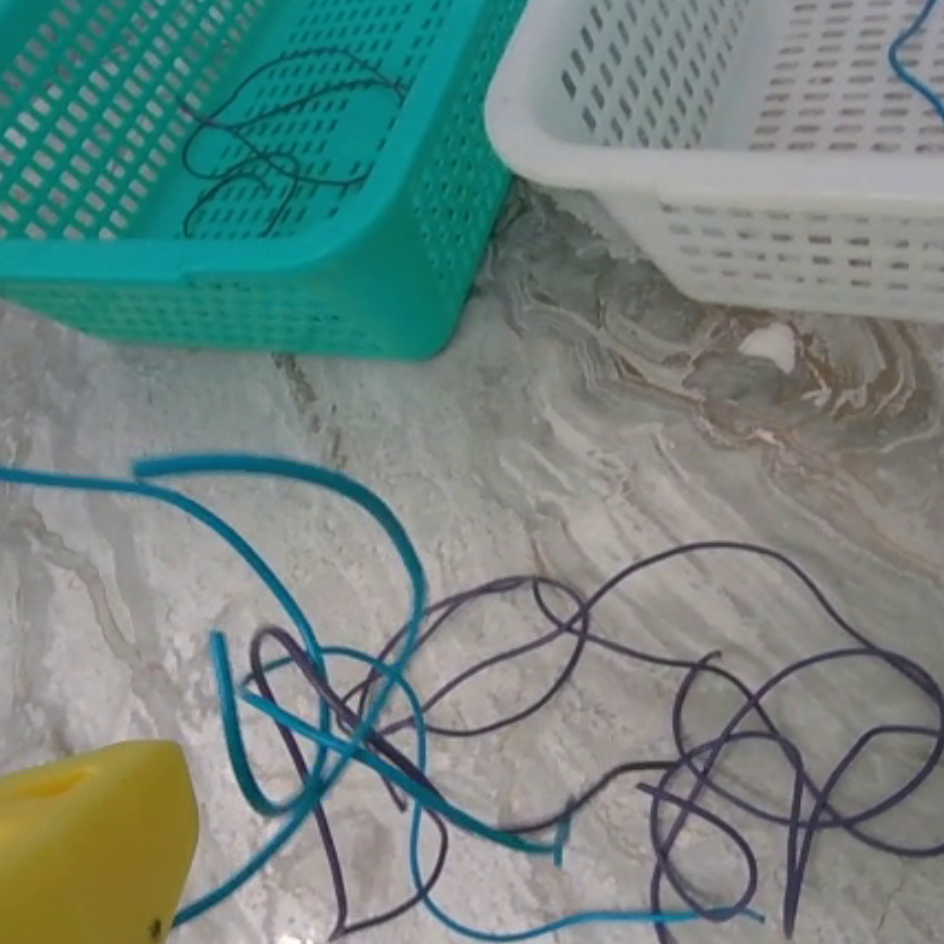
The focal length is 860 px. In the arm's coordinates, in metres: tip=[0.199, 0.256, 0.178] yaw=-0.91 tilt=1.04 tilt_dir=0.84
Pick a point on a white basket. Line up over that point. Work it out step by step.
White basket: at (698, 78)
Spot straight below the gripper: (756, 904)
Offset right in the image ≈ 0.021 m (as if seen from straight overhead; perspective puts the point's pixel left of the landing spot)
Offset up in the image ≈ 0.283 m
Image right, in the arm's axes = (cos(yaw), sin(yaw)) = (cos(-0.91), sin(-0.91)) = (0.614, -0.790)
Image up, in the arm's axes = (-sin(yaw), cos(yaw)) = (0.790, 0.614)
Move = offset right × image right + offset up × image up = 0.021 × (0.614, -0.790) + 0.283 × (0.790, 0.614) = (0.236, 0.157) m
Goal = tip + move = (0.199, 0.256) + (0.236, 0.157) = (0.435, 0.413) m
Length of the move = √(0.236² + 0.157²) = 0.283 m
Lined up before moving (within 0.02 m)? 0.283 ≥ 0.02, so no
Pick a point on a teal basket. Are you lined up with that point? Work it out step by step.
Teal basket: at (36, 177)
Spot straight below the gripper: (756, 904)
Offset right in the image ≈ -0.277 m
Offset up in the image ≈ 0.298 m
Image right, in the arm's axes = (cos(yaw), sin(yaw)) = (cos(-0.91), sin(-0.91)) = (0.614, -0.790)
Image up, in the arm's axes = (-sin(yaw), cos(yaw)) = (0.790, 0.614)
Move = offset right × image right + offset up × image up = -0.277 × (0.614, -0.790) + 0.298 × (0.790, 0.614) = (0.065, 0.402) m
Goal = tip + move = (0.199, 0.256) + (0.065, 0.402) = (0.264, 0.658) m
Length of the move = √(0.065² + 0.402²) = 0.407 m
Lined up (within 0.02 m)? 0.407 ≥ 0.02, so no
